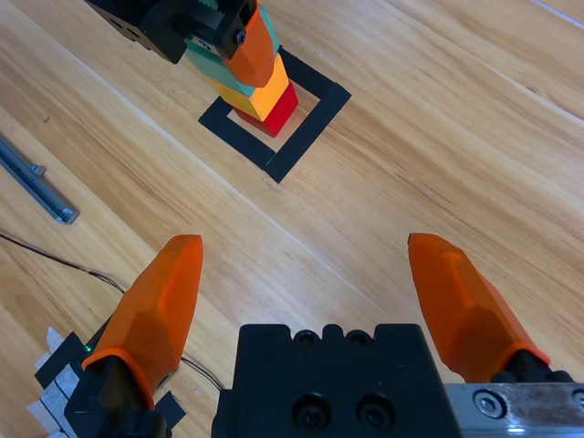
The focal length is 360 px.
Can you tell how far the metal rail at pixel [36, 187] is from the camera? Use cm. Approx. 34.1 cm
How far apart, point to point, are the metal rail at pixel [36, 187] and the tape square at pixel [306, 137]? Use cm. Approx. 26.3 cm
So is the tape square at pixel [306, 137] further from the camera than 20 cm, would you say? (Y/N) Y
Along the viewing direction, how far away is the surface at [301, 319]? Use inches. Approx. 11.8 in
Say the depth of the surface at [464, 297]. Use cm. Approx. 10.3 cm
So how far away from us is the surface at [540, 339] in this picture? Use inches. Approx. 10.6 in
